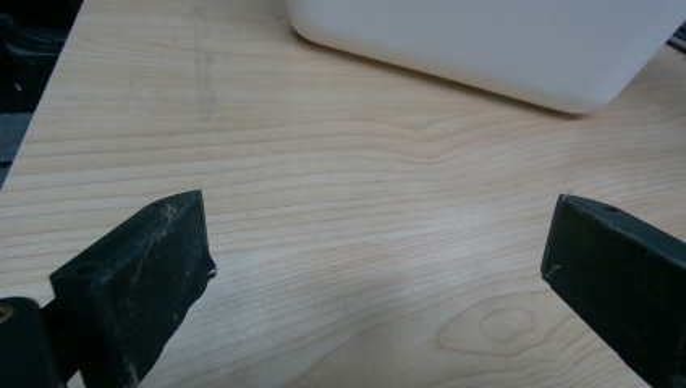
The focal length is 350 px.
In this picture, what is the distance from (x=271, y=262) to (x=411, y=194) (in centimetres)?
7.7

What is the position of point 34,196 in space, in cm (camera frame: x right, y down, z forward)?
(-12.7, 0.1, 14.3)

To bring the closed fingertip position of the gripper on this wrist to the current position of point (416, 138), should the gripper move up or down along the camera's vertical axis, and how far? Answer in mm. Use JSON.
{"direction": "up", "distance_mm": 41}

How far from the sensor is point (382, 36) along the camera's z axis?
0.761 ft

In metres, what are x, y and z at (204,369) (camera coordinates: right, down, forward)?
(-0.044, 0.055, 0.110)

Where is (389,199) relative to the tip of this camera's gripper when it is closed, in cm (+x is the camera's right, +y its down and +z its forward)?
(1.3, -0.5, 5.7)

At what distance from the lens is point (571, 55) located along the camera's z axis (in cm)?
21.5

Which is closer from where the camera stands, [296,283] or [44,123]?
[296,283]

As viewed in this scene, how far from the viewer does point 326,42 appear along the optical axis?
25.2cm

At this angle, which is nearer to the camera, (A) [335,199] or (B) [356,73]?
(A) [335,199]

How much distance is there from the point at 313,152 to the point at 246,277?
7.8cm

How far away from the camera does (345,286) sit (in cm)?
13.7

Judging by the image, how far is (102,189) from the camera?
0.492ft

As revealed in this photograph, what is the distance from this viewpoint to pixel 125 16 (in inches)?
10.03

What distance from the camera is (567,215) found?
84mm

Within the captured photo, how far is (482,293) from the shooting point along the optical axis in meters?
0.144

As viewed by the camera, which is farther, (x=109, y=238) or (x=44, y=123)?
(x=44, y=123)

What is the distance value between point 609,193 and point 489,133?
74 millimetres

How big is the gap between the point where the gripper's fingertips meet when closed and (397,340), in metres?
0.047

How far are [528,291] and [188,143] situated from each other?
0.173 metres

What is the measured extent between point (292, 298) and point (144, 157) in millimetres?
101

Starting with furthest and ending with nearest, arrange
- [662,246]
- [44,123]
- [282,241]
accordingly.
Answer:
[44,123] > [282,241] > [662,246]

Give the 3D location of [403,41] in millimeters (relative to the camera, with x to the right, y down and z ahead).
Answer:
(40, -101, 231)

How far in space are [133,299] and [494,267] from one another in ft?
0.453

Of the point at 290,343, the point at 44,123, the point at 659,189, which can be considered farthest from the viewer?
the point at 659,189

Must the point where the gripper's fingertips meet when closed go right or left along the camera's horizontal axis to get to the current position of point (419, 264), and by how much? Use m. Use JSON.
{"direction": "right", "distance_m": 0.023}

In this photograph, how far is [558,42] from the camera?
0.211 m
